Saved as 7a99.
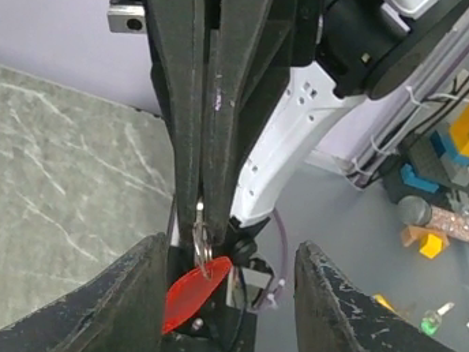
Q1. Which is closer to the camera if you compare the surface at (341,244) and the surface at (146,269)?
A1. The surface at (146,269)

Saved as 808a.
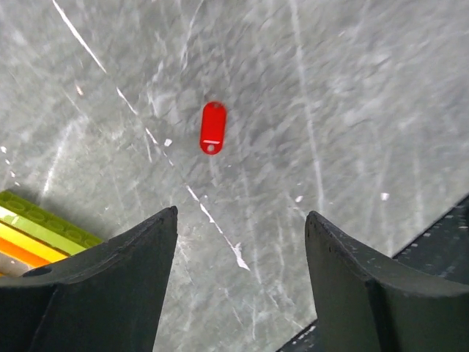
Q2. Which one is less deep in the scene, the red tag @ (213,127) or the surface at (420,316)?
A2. The surface at (420,316)

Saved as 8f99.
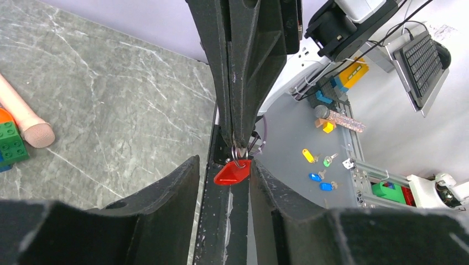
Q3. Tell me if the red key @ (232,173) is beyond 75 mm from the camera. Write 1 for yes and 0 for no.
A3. 1

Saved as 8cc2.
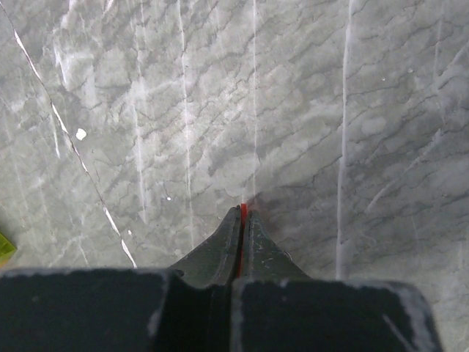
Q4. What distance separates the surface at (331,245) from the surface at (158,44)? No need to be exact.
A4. Roughly 127 mm

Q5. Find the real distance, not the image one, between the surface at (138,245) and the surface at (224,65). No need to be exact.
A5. Roughly 115 mm

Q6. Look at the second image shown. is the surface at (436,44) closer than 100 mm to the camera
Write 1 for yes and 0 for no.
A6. 0

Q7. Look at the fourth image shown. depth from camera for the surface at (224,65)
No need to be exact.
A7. Roughly 145 mm

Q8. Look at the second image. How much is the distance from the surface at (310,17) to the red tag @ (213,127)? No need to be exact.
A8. Roughly 143 mm

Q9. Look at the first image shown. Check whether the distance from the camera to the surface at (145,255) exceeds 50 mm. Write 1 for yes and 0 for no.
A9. 1

